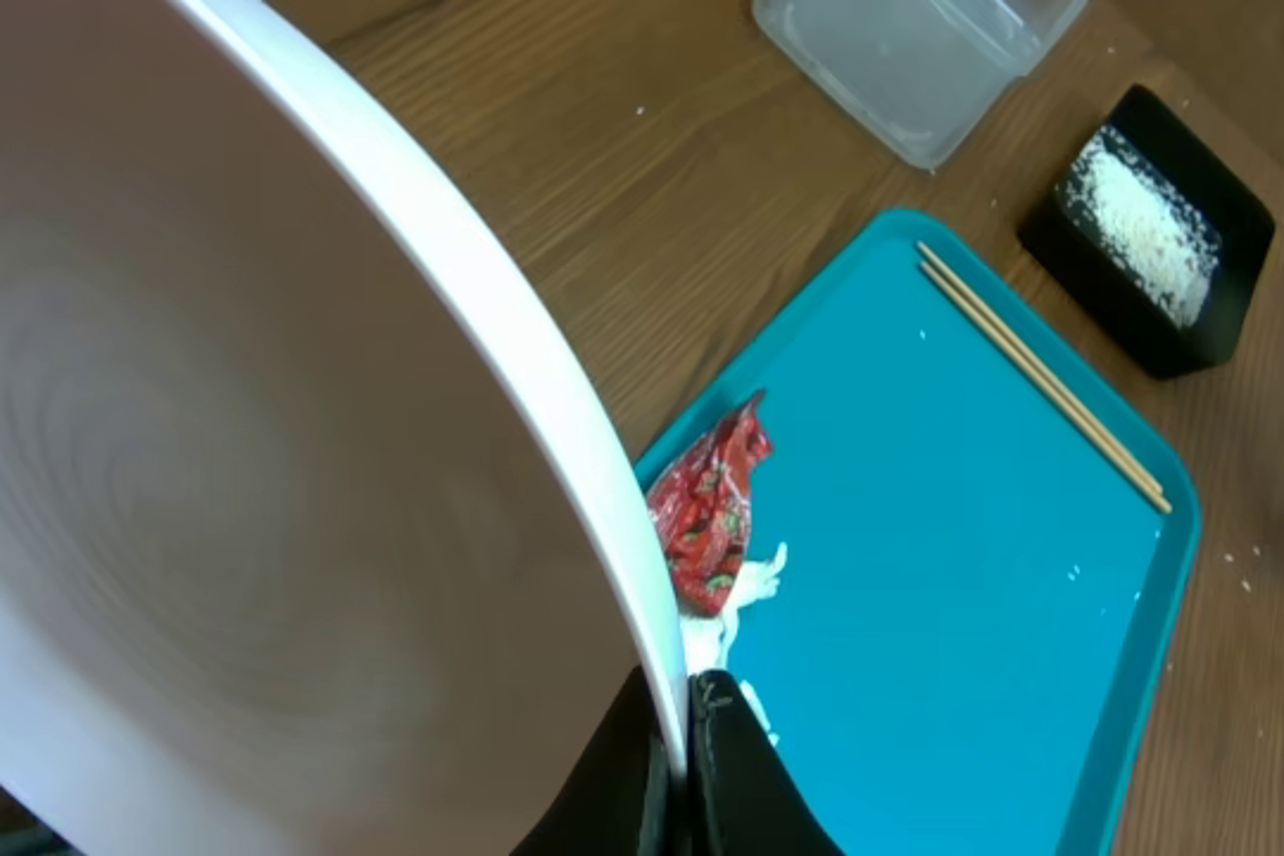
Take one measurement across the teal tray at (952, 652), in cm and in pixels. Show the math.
Real span ≈ 30.8 cm
Edges: (728, 369), (1131, 772)
Apparent span = √((1131 − 728)² + (772 − 369)²) = 570 px
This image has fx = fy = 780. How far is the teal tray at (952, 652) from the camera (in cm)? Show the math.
Distance from the camera = focal length × real span ÷ apparent span = 780 × 30.8 ÷ 570 = 42.1 cm
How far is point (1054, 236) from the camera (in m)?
0.573
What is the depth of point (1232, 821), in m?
0.445
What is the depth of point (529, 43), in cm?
46.7
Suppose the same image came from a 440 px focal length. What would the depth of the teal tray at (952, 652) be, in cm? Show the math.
Distance from the camera = focal length × real span ÷ apparent span = 440 × 30.8 ÷ 570 = 23.8 cm
